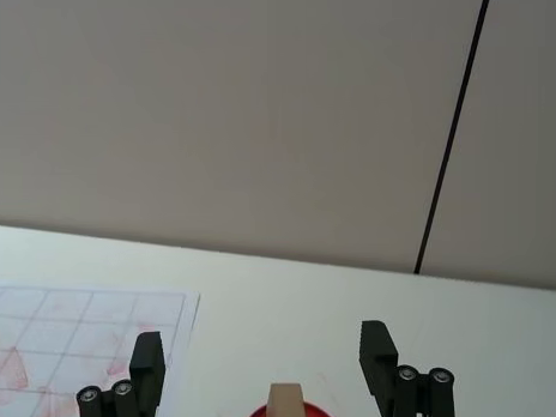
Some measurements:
Depth reading at the spot at pixel (470,83)?
A) 44 in
B) 13 in
C) 83 in
D) 24 in
B) 13 in
Along the viewing direction, how far away is the spot at pixel (249,346)?
A) 27 in
B) 14 in
C) 53 in
B) 14 in
How far would I have to move to get from the spot at pixel (61,340) to the spot at pixel (449,32) in a straight line?
A) 7 in
B) 14 in
B) 14 in
How far off is the spot at pixel (538,282) from the spot at pixel (416,147)?
A) 7 in
B) 3 in
A) 7 in
which one is more distant the spot at pixel (449,32) or the spot at pixel (538,282)
A) the spot at pixel (449,32)
B) the spot at pixel (538,282)
B) the spot at pixel (538,282)
